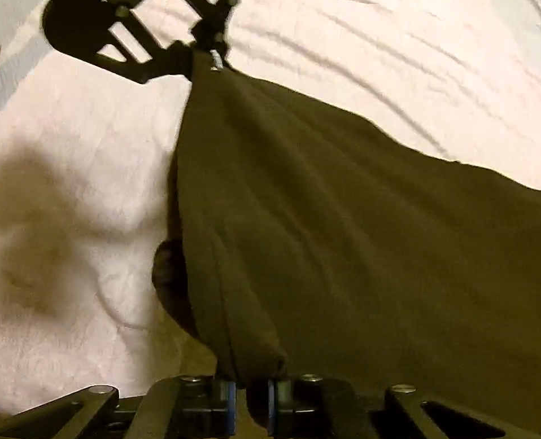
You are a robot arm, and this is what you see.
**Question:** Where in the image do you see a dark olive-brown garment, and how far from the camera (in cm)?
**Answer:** (364, 251), 33.4 cm

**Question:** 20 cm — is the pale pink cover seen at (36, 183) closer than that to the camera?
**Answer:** no

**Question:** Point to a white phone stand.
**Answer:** white phone stand not found

